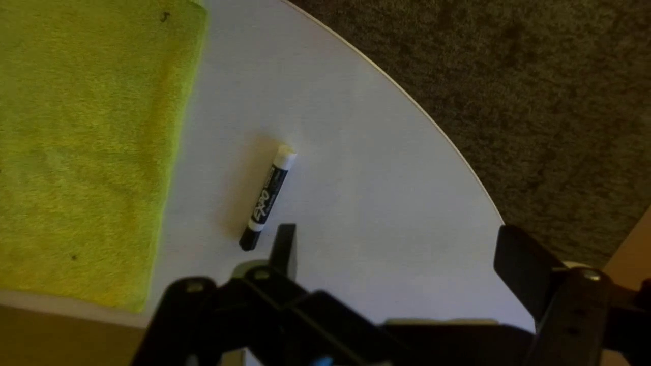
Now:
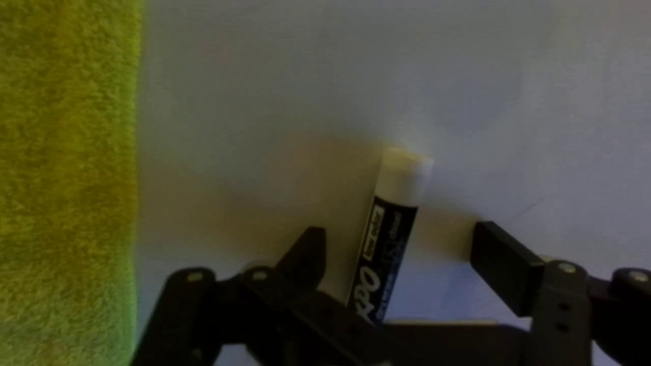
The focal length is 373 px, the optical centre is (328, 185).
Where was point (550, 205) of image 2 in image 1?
[347, 180]
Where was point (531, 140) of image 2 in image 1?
[341, 153]
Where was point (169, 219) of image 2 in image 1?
[190, 156]
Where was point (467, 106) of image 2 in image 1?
[315, 135]
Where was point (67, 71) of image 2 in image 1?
[163, 95]
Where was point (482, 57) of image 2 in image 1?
[323, 118]
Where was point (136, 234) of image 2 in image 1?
[175, 159]
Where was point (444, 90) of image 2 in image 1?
[307, 128]
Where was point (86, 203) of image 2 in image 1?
[159, 143]
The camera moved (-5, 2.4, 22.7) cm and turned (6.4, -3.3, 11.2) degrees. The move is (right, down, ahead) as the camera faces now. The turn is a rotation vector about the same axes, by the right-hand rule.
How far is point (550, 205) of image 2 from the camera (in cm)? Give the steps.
Same point in image 1: (347, 180)
Lens distortion: small
With the camera's turn undone = (347, 180) rotated by (-6.4, 3.3, -11.2) degrees = (371, 216)
Shift in x = 371 - 550 = -179 px
Pixels from centre = 371 - 328 = 43 px
Depth = (focal length * move right - pixels from centre * move ahead) / shift = (373 * (-5) - 43 * 22.7) / (-179) = (-1865 - 976.1) / (-179) = -2841.1 / (-179) = 15.9 cm
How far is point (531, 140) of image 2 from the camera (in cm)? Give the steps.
Same point in image 1: (341, 153)
Lens distortion: small
With the camera's turn undone = (341, 153) rotated by (-6.4, 3.3, -11.2) degrees = (360, 190)
Shift in x = 360 - 531 = -171 px
Pixels from centre = 360 - 328 = 32 px
Depth = (focal length * move right - pixels from centre * move ahead) / shift = (373 * (-5) - 32 * 22.7) / (-171) = (-1865 - 726.4) / (-171) = -2591.4 / (-171) = 15.2 cm
